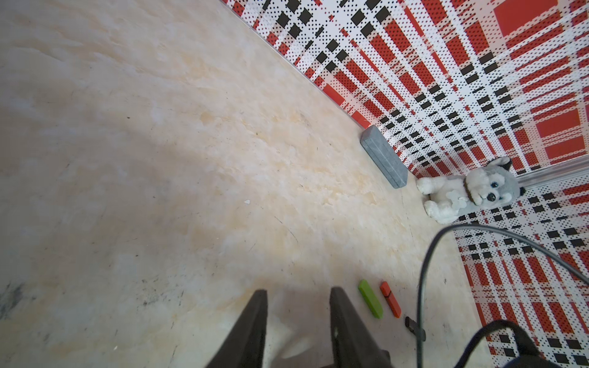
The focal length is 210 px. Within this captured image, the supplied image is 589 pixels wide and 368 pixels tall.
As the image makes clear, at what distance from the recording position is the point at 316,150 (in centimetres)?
39.2

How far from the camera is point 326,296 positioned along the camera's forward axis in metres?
0.283

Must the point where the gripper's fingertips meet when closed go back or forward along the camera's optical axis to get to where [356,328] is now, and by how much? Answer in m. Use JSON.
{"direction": "back", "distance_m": 0.026}

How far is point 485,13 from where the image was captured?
1.247 ft

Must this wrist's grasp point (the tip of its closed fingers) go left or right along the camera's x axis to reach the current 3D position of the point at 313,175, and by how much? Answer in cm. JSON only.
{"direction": "right", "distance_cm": 2.7}

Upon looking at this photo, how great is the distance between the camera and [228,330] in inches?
7.71

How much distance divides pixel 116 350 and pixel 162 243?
72 millimetres

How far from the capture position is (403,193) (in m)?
0.580

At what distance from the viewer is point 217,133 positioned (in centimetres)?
26.6

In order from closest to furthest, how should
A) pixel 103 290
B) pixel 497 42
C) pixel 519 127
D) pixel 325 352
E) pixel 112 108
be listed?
pixel 103 290 < pixel 112 108 < pixel 325 352 < pixel 497 42 < pixel 519 127

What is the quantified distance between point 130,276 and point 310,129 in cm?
33.3

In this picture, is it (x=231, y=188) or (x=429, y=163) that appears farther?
(x=429, y=163)

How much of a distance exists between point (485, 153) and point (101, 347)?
0.920m

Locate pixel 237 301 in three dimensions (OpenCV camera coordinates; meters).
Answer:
(-0.061, 0.114, 0.210)

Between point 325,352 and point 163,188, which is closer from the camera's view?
point 163,188

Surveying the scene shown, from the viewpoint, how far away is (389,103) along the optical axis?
1.849 ft

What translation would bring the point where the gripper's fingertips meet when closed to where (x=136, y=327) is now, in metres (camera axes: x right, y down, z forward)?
(-0.124, 0.054, 0.063)

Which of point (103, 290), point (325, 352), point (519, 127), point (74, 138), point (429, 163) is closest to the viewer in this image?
point (103, 290)

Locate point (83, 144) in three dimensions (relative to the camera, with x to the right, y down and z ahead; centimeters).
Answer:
(-18.4, -3.0, 17.7)

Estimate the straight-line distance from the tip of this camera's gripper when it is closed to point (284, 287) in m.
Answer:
0.168

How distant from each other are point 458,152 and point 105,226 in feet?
2.799

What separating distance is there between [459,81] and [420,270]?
0.428 meters

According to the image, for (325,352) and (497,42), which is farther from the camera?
(497,42)

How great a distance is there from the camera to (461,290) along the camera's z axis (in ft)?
1.965

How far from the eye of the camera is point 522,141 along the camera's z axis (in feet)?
1.979

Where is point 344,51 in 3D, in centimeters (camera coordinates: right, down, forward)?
(10.4, -27.5, 46.4)

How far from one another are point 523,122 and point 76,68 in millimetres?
893
